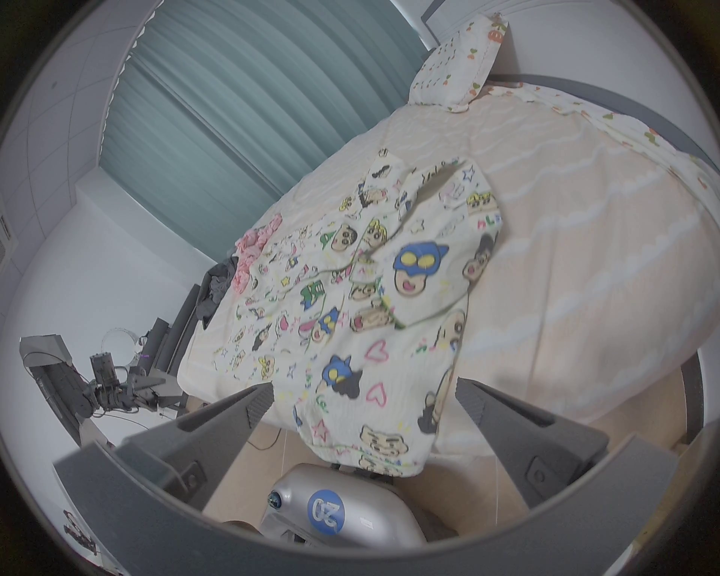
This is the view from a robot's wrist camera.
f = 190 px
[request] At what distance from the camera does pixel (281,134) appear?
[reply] 124.3 cm
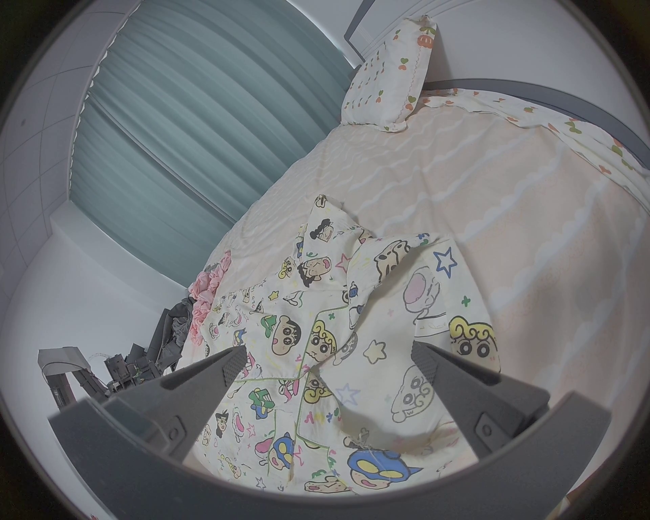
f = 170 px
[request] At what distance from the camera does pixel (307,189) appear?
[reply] 56.3 cm
